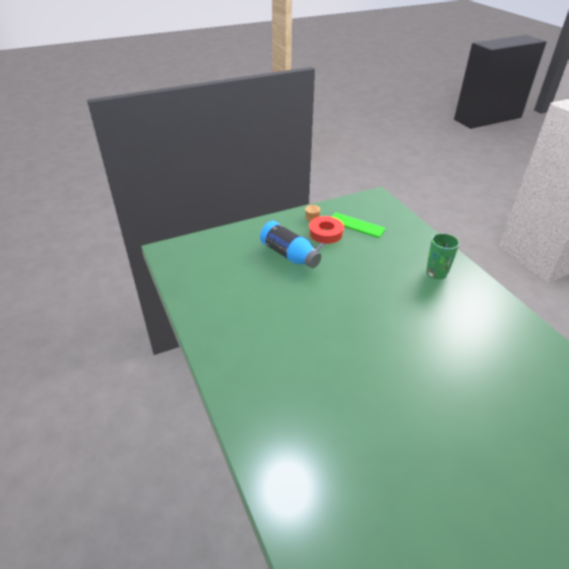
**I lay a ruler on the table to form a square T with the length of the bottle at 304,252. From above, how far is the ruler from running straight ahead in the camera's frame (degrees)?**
46 degrees.

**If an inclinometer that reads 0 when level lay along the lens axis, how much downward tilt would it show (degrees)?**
41 degrees.

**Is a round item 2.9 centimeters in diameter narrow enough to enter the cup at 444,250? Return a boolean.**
True

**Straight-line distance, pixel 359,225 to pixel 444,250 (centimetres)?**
21.0 centimeters.

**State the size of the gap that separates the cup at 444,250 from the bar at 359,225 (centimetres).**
11.6 centimeters.

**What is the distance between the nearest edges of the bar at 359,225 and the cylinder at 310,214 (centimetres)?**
2.0 centimeters.

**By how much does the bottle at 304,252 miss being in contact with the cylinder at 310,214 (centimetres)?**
8.4 centimeters.

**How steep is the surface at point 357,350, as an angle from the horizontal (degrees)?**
0 degrees.

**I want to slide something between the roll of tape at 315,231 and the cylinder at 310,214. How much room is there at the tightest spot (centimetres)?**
1.3 centimeters.

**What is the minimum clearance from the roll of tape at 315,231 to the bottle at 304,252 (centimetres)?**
4.4 centimeters.

